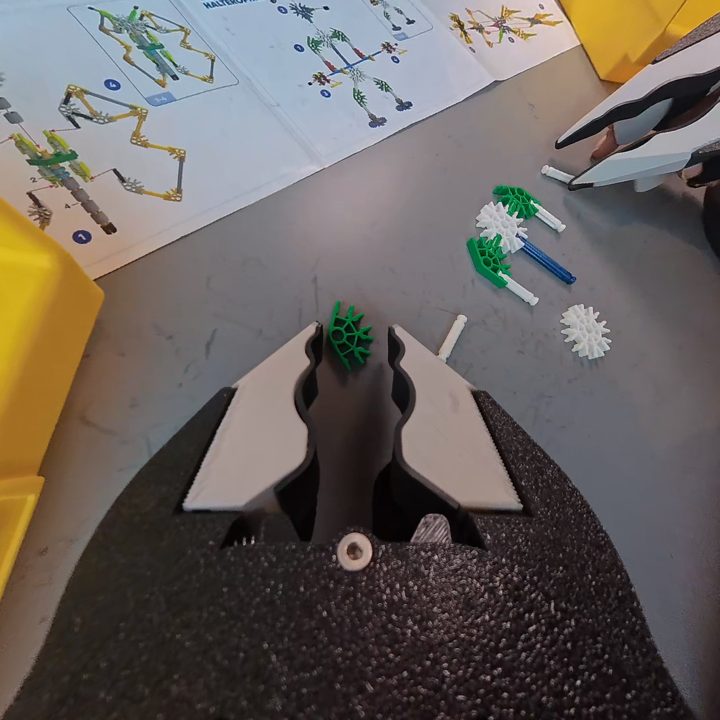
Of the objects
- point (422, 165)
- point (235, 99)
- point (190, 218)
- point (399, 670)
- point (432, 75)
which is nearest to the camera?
point (399, 670)

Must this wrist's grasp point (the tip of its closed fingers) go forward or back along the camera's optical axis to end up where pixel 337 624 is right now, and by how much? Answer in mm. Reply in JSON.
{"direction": "back", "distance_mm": 109}

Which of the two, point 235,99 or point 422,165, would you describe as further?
point 422,165

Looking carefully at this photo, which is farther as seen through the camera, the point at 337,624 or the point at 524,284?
the point at 524,284

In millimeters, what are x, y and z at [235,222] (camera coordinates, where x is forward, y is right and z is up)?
(158, -65, 72)

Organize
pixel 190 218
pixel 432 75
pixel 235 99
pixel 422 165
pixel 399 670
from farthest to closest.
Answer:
pixel 432 75, pixel 422 165, pixel 235 99, pixel 190 218, pixel 399 670

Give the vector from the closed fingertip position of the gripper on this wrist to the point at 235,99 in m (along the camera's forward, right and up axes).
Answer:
(0.024, -0.073, 0.138)

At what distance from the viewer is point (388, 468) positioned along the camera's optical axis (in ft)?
0.48

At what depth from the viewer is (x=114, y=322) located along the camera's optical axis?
0.13 metres

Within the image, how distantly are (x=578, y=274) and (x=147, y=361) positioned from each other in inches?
10.98

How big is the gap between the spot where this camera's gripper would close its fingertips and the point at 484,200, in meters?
0.15

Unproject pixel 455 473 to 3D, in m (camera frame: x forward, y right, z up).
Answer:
(0.070, 0.022, -0.026)

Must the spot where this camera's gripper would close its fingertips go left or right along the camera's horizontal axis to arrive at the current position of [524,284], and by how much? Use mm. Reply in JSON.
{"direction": "right", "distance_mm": 113}

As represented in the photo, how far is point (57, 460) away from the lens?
11.3cm

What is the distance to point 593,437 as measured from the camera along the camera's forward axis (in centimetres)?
18.9

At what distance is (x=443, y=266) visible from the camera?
0.625ft

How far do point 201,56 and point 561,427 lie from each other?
1.006 ft

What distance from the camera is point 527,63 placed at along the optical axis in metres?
0.28

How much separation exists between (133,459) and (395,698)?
124 millimetres

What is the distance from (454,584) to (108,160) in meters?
0.21

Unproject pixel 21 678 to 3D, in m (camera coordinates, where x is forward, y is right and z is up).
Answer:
(0.096, -0.107, -0.101)

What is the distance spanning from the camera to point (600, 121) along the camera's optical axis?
228mm

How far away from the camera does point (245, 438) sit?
0.08 metres

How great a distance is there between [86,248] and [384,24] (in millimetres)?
272

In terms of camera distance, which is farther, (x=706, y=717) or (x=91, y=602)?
(x=706, y=717)

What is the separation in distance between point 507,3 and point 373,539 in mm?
476

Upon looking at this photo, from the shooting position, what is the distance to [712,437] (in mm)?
221
